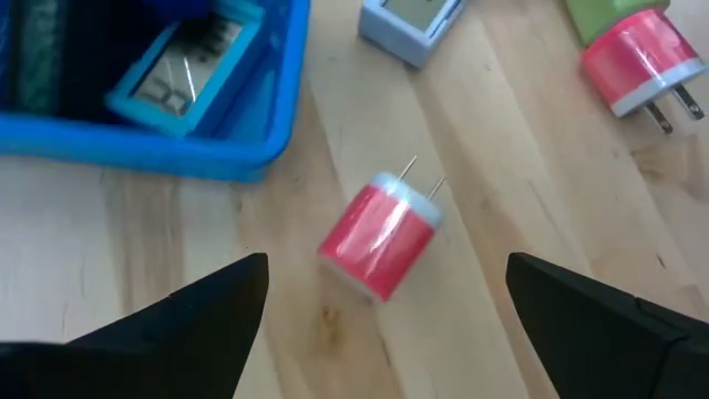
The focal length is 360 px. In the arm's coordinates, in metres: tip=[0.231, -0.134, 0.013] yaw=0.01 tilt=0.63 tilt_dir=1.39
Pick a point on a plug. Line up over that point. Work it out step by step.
Plug: at (381, 238)
Going straight down, the gripper lands at: (390, 265)
Gap right in the picture ~ -0.003 m
Gap up in the picture ~ 0.008 m
Picture right, in the arm's axes = (cos(yaw), sin(yaw)) = (cos(0.01), sin(0.01)) = (1.000, 0.010)
Picture up, in the arm's axes = (-sin(yaw), cos(yaw)) = (-0.010, 1.000)
Move = gap right * picture right + gap up * picture up = -0.003 * (1.000, 0.010) + 0.008 * (-0.010, 1.000) = (-0.003, 0.008) m
Goal = tip + move = (0.231, -0.134) + (-0.003, 0.008) = (0.228, -0.126) m
Distance to move = sqrt((-0.003)**2 + 0.008**2) = 0.009 m
Lined up before moving (within 0.02 m)? 0.009 < 0.02, so yes
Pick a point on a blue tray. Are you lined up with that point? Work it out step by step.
Blue tray: at (166, 155)
Going straight down, the gripper lands at: (390, 265)
Gap right in the picture ~ -0.059 m
Gap up in the picture ~ 0.023 m
Picture right, in the arm's axes = (cos(yaw), sin(yaw)) = (cos(0.01), sin(0.01)) = (1.000, 0.010)
Picture up, in the arm's axes = (-sin(yaw), cos(yaw)) = (-0.010, 1.000)
Move = gap right * picture right + gap up * picture up = -0.059 * (1.000, 0.010) + 0.023 * (-0.010, 1.000) = (-0.059, 0.022) m
Goal = tip + move = (0.231, -0.134) + (-0.059, 0.022) = (0.172, -0.112) m
Distance to move = sqrt((-0.059)**2 + 0.022**2) = 0.063 m
Lined up (within 0.02 m)? 0.063 >= 0.02, so no
